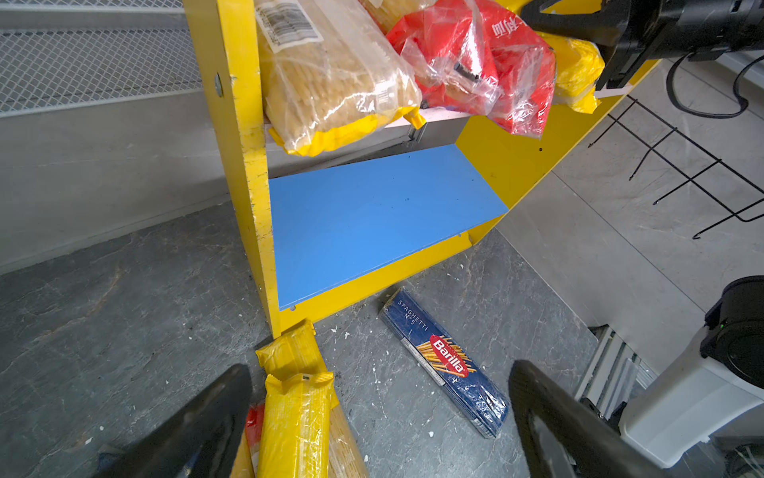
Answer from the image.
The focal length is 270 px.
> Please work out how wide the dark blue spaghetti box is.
72 mm
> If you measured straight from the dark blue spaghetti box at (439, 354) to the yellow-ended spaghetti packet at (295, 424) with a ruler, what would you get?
250 mm
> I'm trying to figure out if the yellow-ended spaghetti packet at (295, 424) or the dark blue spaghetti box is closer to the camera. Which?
the yellow-ended spaghetti packet
